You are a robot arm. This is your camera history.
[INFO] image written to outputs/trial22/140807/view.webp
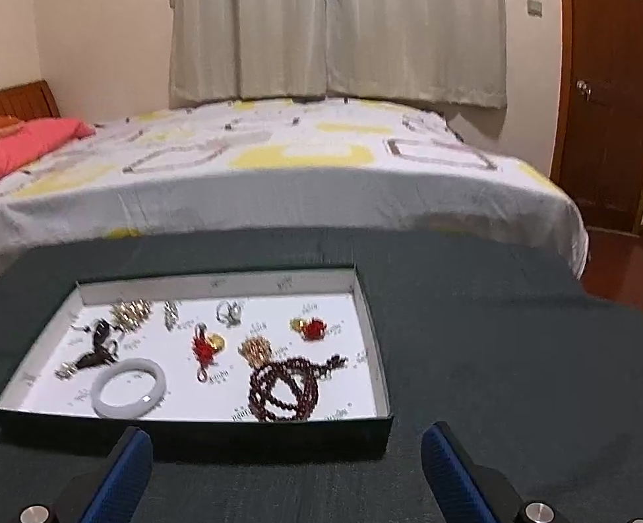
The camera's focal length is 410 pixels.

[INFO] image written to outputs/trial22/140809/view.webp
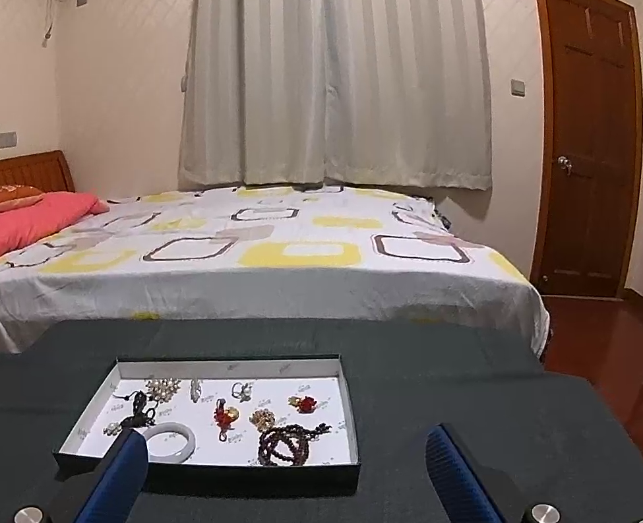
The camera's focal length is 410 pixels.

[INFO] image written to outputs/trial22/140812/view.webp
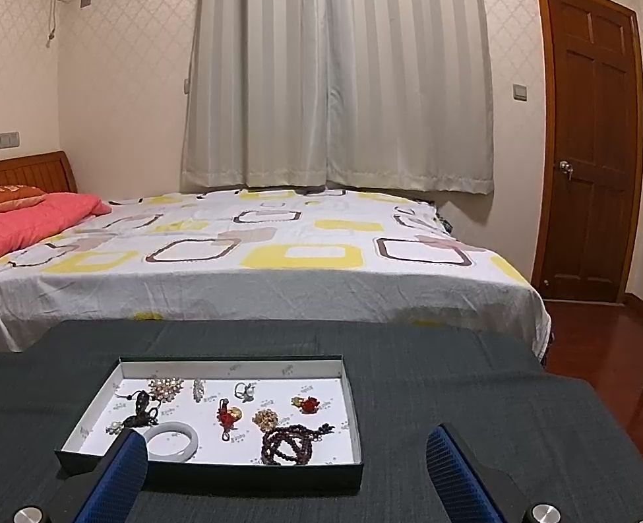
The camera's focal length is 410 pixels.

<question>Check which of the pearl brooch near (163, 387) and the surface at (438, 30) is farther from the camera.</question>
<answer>The surface at (438, 30)</answer>
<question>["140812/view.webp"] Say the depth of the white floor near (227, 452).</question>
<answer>396 mm</answer>
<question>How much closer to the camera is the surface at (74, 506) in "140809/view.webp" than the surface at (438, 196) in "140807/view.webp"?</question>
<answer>582 mm</answer>
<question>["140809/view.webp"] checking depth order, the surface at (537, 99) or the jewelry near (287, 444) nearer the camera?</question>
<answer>The jewelry near (287, 444)</answer>
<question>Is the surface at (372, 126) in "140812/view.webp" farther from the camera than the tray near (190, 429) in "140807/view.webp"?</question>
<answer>Yes</answer>
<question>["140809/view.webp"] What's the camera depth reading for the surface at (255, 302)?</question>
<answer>791 mm</answer>
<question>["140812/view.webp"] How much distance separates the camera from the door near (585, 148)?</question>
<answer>2037 mm</answer>
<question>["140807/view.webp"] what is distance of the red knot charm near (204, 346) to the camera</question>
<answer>353 mm</answer>
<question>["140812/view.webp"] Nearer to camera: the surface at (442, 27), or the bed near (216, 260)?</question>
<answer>The bed near (216, 260)</answer>
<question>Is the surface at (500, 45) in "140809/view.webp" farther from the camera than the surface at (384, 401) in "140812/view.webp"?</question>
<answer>Yes</answer>
